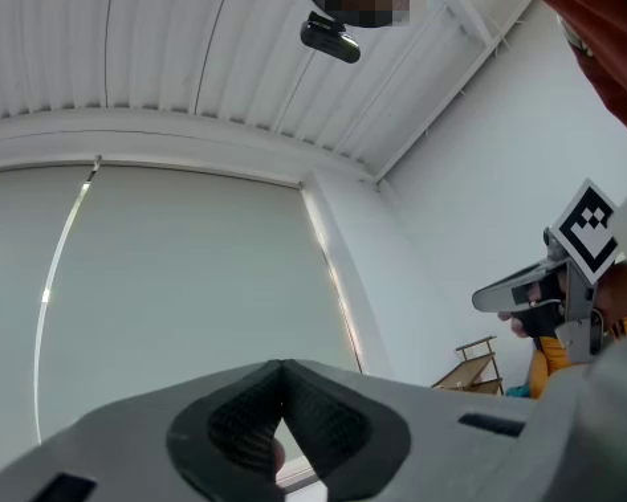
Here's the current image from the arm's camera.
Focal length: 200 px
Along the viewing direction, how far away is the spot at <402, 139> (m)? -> Around 2.025 metres.
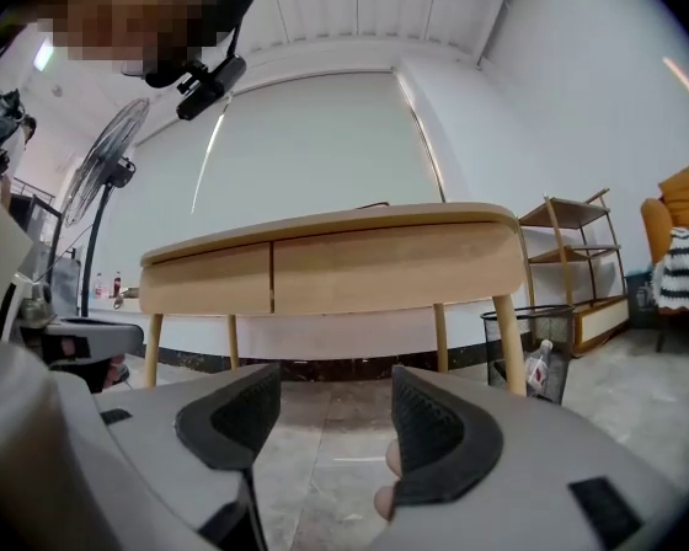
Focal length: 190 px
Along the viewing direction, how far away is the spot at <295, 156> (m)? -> Around 1.117 metres.
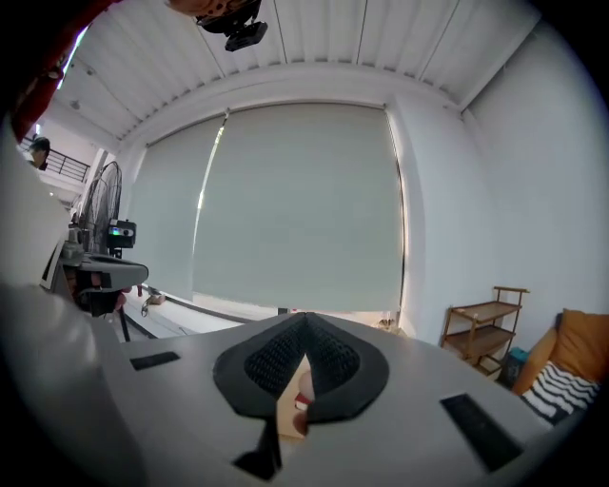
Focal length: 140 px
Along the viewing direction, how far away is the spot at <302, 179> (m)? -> Around 1.062 metres.
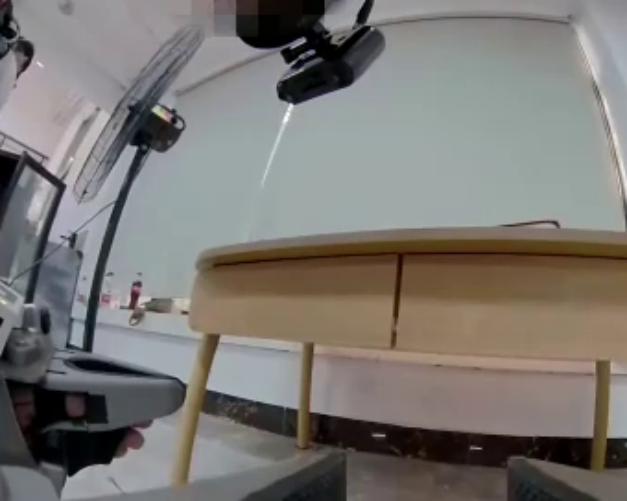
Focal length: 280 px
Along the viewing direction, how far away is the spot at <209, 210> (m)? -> Around 1.763 metres.
